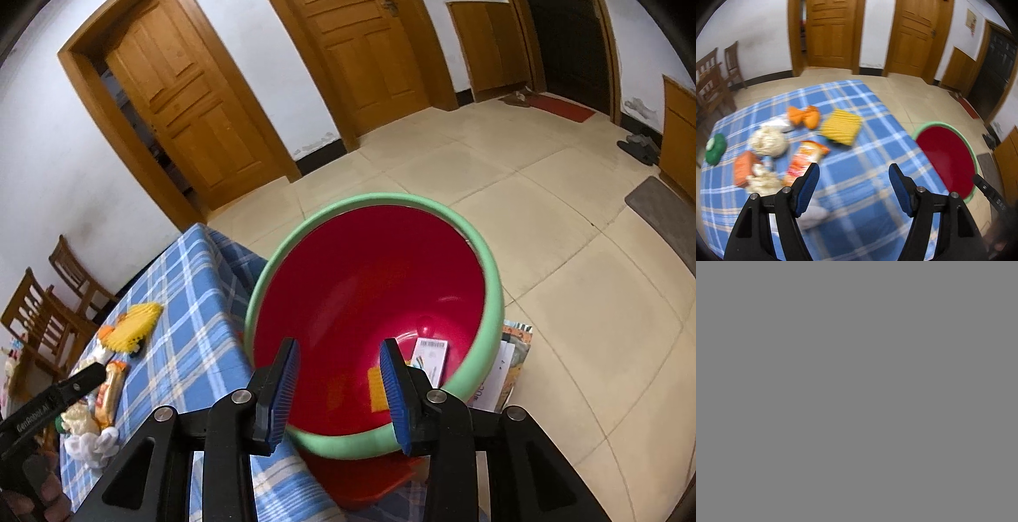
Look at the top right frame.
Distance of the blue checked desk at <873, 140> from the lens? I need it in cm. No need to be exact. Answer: Looks like 23 cm.
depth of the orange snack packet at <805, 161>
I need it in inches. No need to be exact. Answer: Close to 7 in.
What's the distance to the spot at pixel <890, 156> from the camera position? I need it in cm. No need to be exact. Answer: It's 21 cm away.
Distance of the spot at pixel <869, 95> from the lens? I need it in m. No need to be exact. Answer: Roughly 0.33 m from the viewpoint.
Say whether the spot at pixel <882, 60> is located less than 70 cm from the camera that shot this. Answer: No
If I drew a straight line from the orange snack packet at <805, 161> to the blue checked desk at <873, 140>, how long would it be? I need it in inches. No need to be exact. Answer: Roughly 5 in in a straight line.
